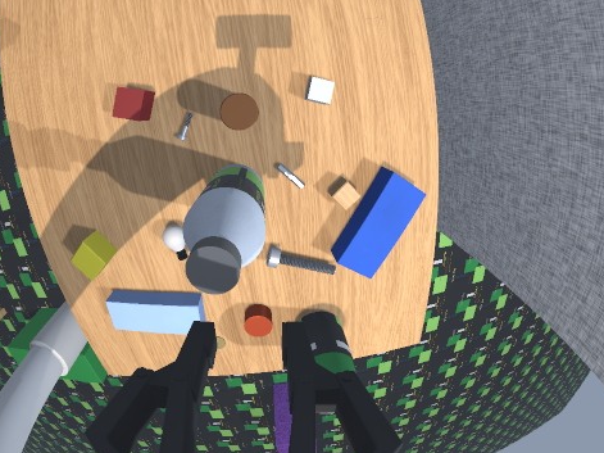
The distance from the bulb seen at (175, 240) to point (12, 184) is 1381 millimetres.
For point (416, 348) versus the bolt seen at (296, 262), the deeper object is point (416, 348).
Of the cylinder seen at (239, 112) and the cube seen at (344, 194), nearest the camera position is the cylinder.
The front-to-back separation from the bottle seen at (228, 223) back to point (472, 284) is 1247 millimetres.
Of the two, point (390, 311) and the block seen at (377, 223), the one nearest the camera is the block seen at (377, 223).
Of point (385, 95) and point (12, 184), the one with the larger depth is point (12, 184).
